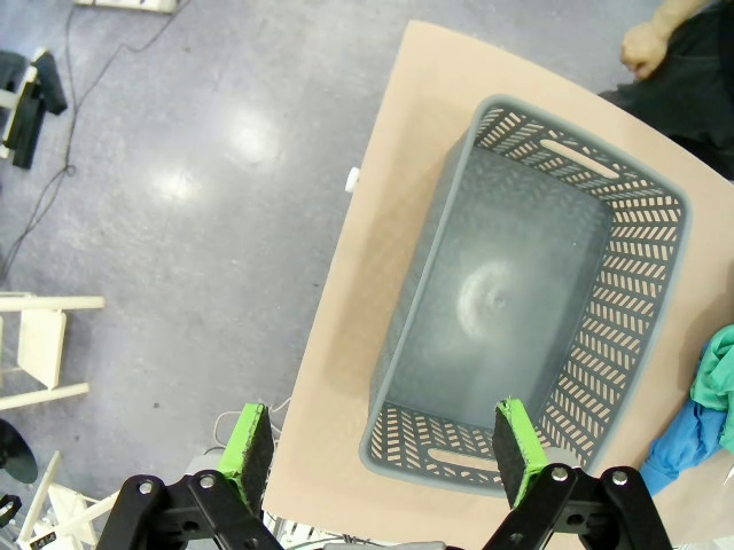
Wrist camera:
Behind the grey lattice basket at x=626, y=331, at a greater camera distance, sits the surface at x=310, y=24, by 0.849 metres.
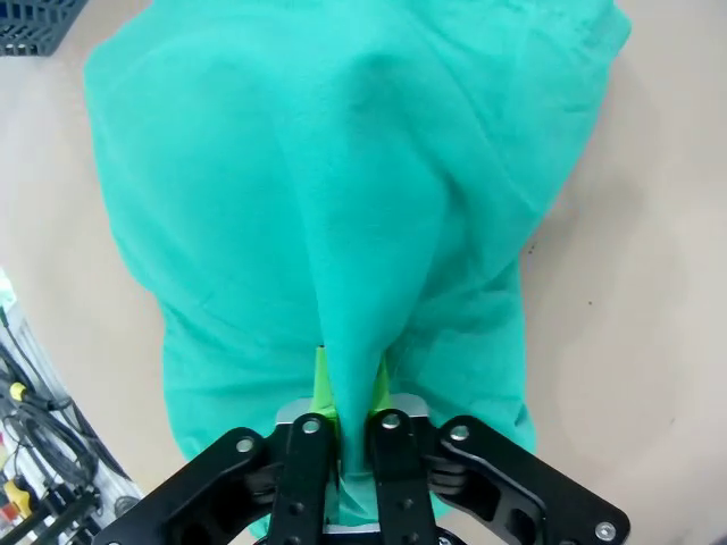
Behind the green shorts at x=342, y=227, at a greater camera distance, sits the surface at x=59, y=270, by 0.157 metres.
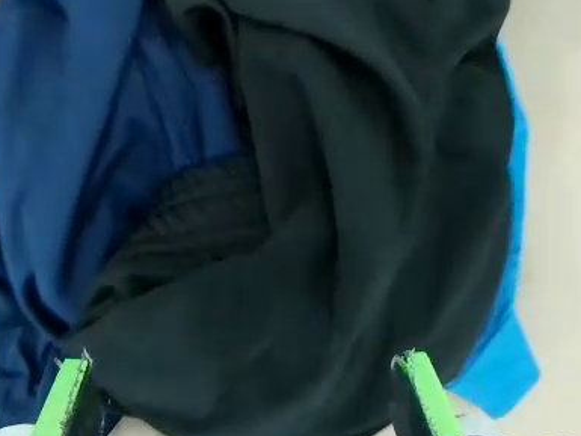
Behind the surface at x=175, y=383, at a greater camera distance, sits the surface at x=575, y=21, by 0.136 metres.
